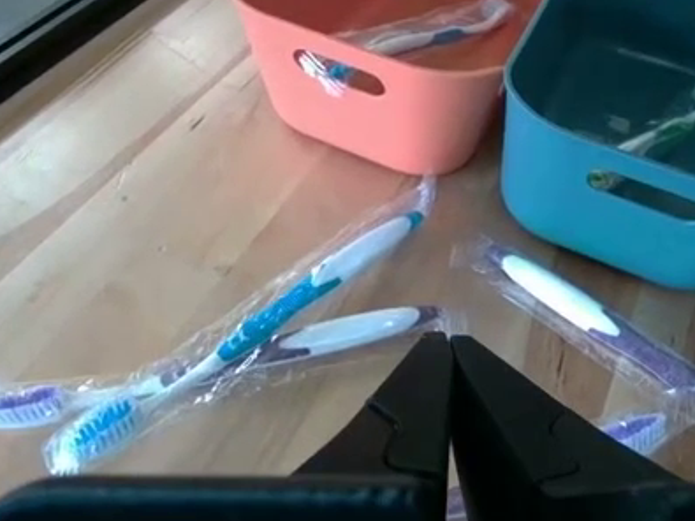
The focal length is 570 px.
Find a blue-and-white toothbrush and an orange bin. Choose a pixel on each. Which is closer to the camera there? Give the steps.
Blue-and-white toothbrush: at (104, 430), depth: about 21.5 cm
Orange bin: at (405, 118), depth: about 27.4 cm
Compare the depths: 21.5 < 27.4
Closer: blue-and-white toothbrush
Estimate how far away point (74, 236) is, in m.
0.28
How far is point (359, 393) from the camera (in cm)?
24.5
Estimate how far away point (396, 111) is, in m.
0.27
